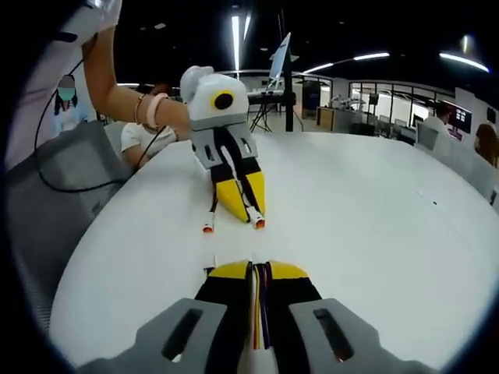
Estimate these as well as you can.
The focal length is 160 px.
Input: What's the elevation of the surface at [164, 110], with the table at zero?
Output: 4.9 inches.
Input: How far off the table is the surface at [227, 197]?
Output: 1.0 inches.
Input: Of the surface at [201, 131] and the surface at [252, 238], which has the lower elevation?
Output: The surface at [252, 238].
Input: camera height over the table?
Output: 4.7 inches.
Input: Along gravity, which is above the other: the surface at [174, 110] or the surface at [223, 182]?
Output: The surface at [174, 110].
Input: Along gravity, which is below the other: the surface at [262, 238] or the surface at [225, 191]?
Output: The surface at [262, 238].
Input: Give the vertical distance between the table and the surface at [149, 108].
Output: 5.3 inches.
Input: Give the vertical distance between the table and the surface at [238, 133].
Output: 3.0 inches.
